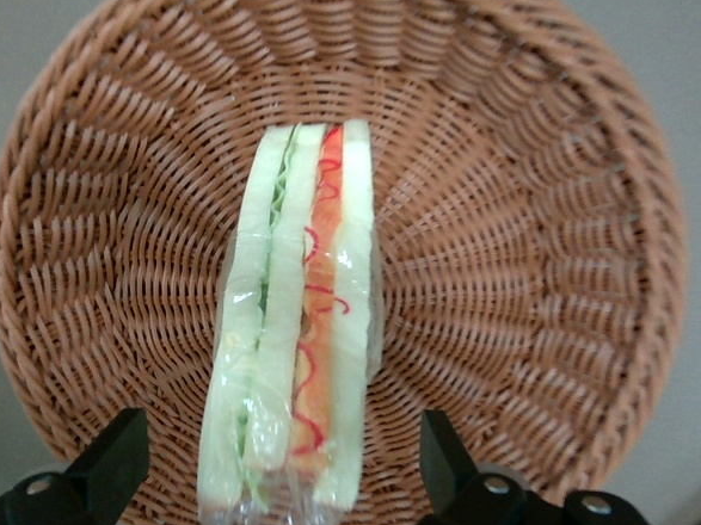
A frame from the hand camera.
finger alignment to the basket @ x=510, y=215	10.3 centimeters right; 6.7 centimeters up
the basket @ x=510, y=215 offset from the fingertips along pointing direction	7.1 centimeters
